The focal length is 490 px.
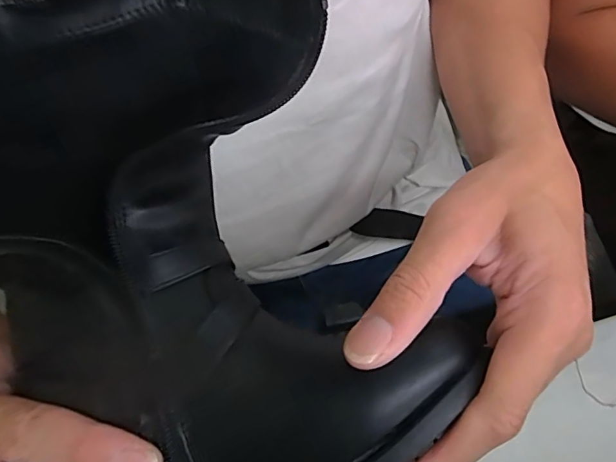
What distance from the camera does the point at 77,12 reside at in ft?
0.655

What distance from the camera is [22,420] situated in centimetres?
20.9

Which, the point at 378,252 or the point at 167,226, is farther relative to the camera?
the point at 378,252

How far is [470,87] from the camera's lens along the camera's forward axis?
0.286 meters

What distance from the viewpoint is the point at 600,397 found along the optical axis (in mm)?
315

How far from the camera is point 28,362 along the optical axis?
0.246 meters

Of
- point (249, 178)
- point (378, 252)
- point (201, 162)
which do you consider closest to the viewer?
point (201, 162)

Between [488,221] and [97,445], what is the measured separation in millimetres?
172

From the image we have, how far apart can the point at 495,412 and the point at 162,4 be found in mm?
202

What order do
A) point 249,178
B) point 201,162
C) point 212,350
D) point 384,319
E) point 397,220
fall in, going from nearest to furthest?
point 384,319
point 212,350
point 201,162
point 249,178
point 397,220

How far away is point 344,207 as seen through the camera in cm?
36.9

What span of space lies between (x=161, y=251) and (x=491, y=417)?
0.156m

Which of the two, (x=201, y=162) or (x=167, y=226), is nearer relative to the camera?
(x=167, y=226)

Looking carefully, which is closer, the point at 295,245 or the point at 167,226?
the point at 167,226

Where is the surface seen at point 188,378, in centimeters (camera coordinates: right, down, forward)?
(-4.5, 5.9, 20.9)

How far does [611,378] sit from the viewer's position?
1.040 ft

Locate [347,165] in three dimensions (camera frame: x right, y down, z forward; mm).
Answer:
(30, -45, 338)

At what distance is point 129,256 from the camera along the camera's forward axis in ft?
0.739

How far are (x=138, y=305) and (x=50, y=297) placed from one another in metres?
0.051

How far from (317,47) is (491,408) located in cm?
14.8

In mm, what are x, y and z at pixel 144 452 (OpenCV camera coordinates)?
(-58, 82, 196)

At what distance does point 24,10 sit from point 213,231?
11.2 cm

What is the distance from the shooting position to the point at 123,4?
204mm
